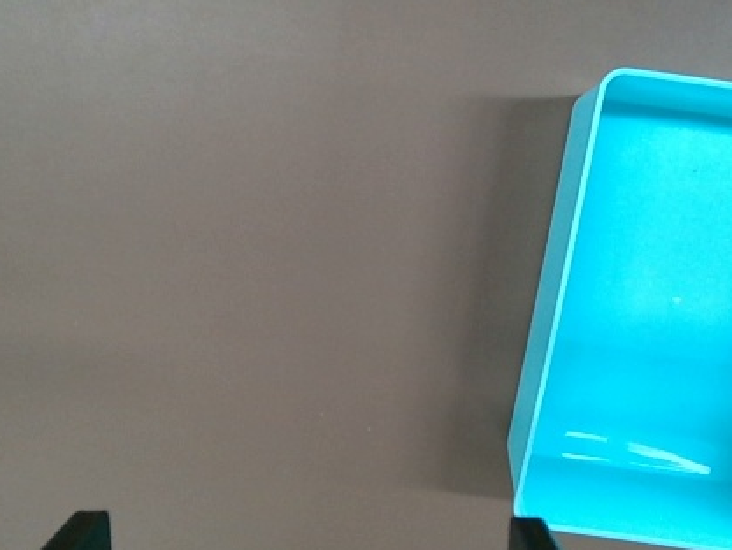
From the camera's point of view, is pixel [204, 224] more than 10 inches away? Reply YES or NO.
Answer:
YES.
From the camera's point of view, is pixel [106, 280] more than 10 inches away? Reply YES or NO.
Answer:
YES.
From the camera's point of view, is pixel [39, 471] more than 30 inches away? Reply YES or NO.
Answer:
NO.
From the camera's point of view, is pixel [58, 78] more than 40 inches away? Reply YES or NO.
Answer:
NO.
